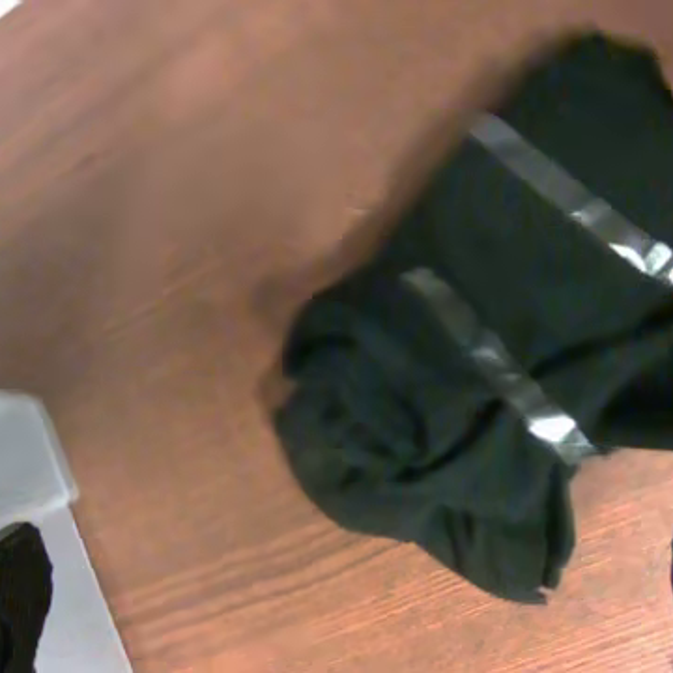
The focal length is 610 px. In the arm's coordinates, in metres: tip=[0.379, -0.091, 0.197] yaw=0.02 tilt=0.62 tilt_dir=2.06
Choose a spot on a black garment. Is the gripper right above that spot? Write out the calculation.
Black garment: pixel (423, 466)
Going straight down, the gripper lands at: (455, 465)
Gap right in the picture ≈ -0.013 m
Gap up in the picture ≈ -0.001 m
Picture right, in the arm's axes = (cos(yaw), sin(yaw)) = (cos(0.02), sin(0.02)) = (1.000, 0.020)
Picture up, in the arm's axes = (-sin(yaw), cos(yaw)) = (-0.020, 1.000)
Move = gap right * picture right + gap up * picture up = -0.013 * (1.000, 0.020) + (-0.001) * (-0.020, 1.000) = (-0.013, -0.001) m
Goal = tip + move = (0.379, -0.091) + (-0.013, -0.001) = (0.366, -0.092) m
Distance to move = sqrt((-0.013)^2 + (-0.001)^2) = 0.013 m
Lined up (within 0.02 m)? 0.013 < 0.02, so yes
